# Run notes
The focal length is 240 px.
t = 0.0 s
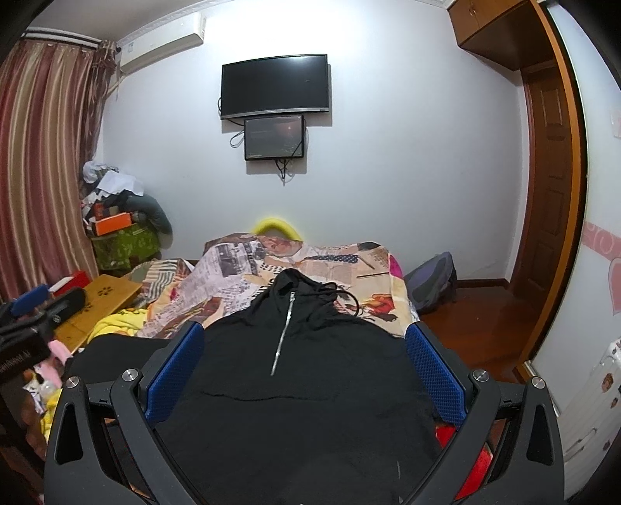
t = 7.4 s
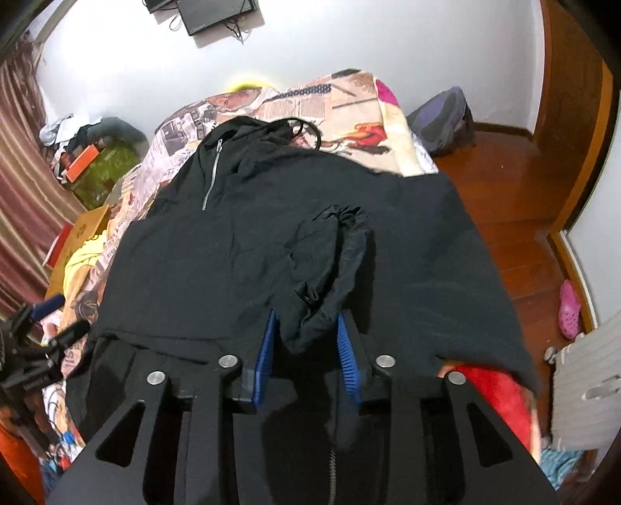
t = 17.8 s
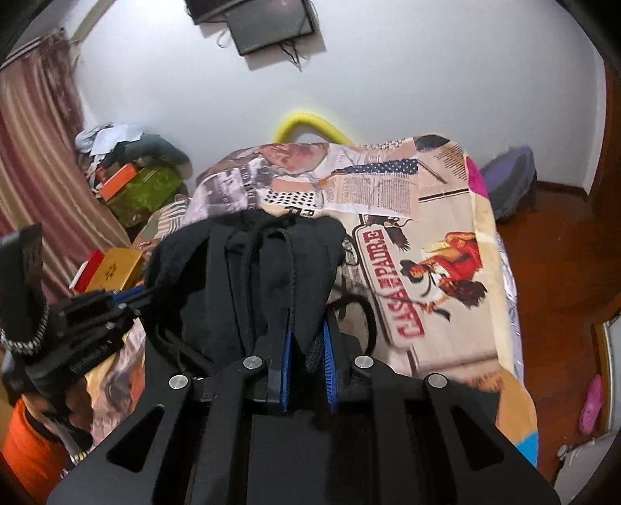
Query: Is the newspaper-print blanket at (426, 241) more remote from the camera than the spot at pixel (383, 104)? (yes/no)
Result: No
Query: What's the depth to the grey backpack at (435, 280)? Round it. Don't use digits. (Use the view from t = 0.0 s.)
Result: One hundred thirty-nine centimetres
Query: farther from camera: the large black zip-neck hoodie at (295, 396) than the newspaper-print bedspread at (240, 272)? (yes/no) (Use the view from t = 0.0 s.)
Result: No
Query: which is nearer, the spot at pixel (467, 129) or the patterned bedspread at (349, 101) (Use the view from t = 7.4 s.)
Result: The patterned bedspread at (349, 101)
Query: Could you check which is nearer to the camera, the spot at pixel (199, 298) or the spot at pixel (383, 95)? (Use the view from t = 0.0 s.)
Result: The spot at pixel (199, 298)
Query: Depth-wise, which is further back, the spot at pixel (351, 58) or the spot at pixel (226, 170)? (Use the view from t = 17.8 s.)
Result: The spot at pixel (351, 58)
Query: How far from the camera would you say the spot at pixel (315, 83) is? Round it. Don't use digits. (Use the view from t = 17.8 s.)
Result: Ninety-seven centimetres
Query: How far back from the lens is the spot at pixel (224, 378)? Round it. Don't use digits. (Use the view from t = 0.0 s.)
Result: Thirty-eight centimetres
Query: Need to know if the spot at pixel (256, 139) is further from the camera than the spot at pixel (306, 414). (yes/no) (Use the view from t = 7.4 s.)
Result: Yes
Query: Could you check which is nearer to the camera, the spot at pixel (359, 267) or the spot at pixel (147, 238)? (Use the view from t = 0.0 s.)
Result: The spot at pixel (359, 267)
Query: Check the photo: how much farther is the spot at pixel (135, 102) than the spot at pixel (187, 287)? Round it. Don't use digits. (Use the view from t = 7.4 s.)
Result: Eighty-five centimetres
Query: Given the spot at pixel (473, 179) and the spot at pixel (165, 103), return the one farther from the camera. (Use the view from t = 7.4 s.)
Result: The spot at pixel (165, 103)
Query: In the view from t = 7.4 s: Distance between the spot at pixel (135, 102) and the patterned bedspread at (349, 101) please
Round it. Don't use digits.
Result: One hundred fifty-three centimetres
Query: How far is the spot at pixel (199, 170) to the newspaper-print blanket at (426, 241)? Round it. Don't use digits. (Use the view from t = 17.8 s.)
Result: One hundred fifty-nine centimetres
